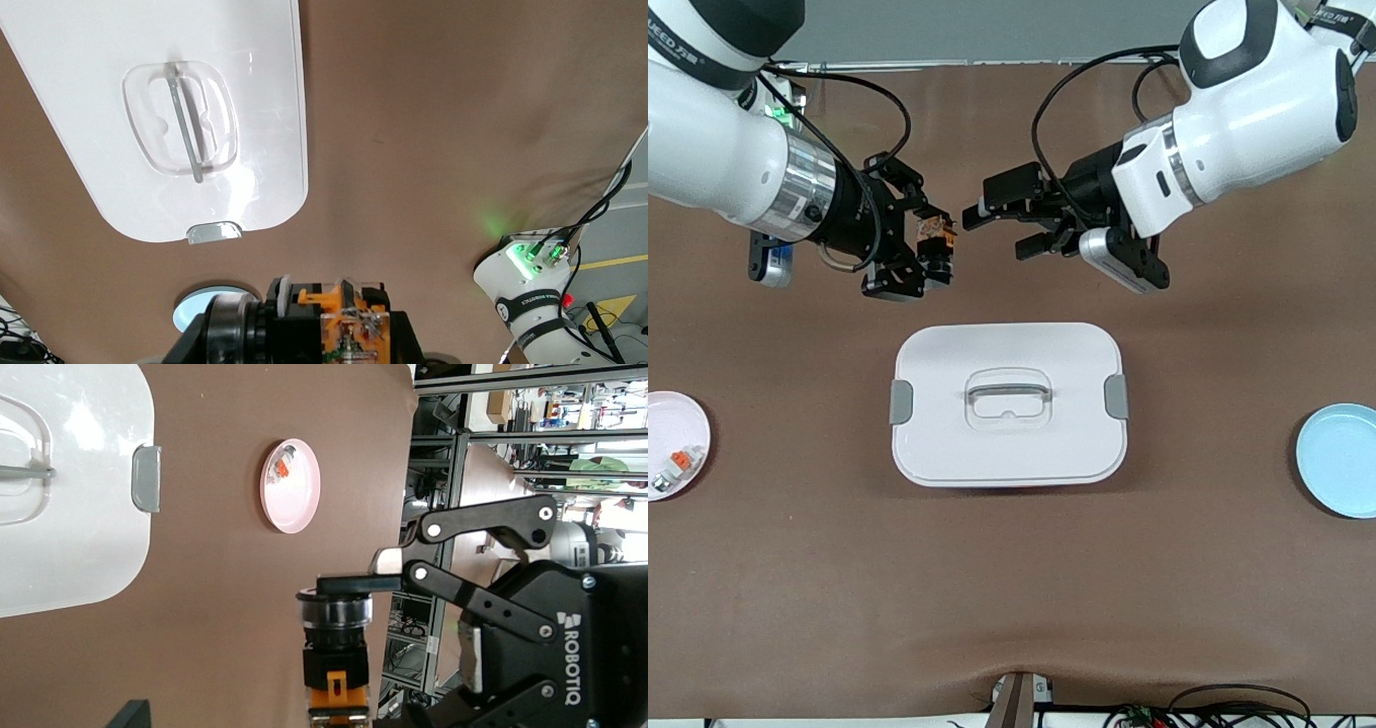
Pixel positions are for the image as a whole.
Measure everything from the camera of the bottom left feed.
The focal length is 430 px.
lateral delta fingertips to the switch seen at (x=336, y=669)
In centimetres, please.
About 2.5cm right, I think.
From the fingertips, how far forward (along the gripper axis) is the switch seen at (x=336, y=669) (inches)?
About 1.0in, forward only.
